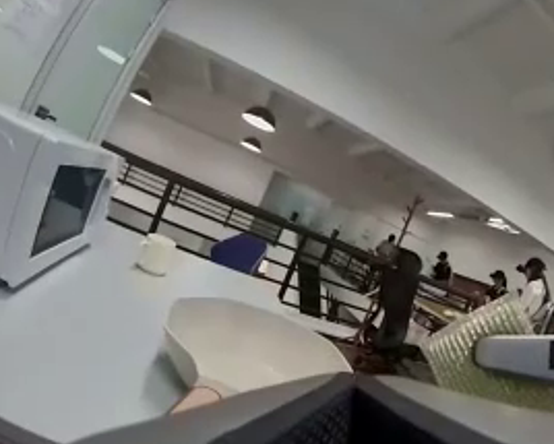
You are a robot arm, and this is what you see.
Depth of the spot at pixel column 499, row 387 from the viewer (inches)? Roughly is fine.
about 6 in
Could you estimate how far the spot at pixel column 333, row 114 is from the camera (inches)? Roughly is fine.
about 114 in
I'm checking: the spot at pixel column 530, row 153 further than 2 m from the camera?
yep
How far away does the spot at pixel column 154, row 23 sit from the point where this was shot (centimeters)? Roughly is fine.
about 239 cm
